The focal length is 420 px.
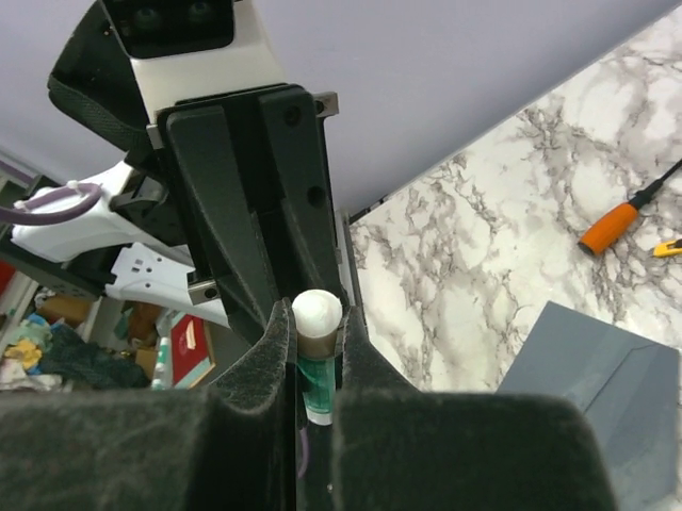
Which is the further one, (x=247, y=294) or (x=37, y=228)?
(x=37, y=228)

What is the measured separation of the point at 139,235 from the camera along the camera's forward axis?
347mm

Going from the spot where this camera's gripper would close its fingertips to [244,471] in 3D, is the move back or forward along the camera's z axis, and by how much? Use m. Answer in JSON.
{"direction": "back", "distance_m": 0.094}

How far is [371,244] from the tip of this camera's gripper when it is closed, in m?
0.568

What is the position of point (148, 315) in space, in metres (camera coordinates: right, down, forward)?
(-1.132, 0.331, 2.405)

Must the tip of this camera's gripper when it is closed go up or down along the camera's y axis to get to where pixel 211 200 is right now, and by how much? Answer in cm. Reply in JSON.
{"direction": "up", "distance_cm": 4.1}

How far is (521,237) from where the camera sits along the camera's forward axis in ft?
1.747

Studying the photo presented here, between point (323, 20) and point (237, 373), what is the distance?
579 millimetres

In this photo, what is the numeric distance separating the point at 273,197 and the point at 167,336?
93.6 cm

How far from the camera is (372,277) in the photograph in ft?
2.207

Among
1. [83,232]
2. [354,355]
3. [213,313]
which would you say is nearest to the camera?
[354,355]

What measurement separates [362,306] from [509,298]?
0.230 m

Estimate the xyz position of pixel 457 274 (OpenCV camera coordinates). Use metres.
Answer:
(0.154, 0.021, 0.569)

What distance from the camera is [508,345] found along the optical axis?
1.563 ft

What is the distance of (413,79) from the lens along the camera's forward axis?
62.8cm

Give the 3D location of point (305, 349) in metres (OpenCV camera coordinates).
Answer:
(-0.012, 0.028, 0.129)

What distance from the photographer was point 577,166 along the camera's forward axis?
52.9 cm

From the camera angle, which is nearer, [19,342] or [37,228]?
[37,228]

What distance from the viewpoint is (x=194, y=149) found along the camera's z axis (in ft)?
0.500

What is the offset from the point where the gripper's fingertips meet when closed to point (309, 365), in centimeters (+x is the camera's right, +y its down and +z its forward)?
(-0.6, 1.6, -1.1)

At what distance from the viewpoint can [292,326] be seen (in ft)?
0.397

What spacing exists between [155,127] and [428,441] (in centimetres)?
16.6

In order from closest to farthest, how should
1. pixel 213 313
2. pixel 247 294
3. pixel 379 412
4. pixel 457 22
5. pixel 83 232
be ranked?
pixel 379 412, pixel 247 294, pixel 83 232, pixel 213 313, pixel 457 22

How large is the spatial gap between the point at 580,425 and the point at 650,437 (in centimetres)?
43.1

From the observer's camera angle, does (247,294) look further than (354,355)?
Yes

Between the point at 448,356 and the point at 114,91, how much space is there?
447 mm

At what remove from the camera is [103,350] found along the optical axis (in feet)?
6.485
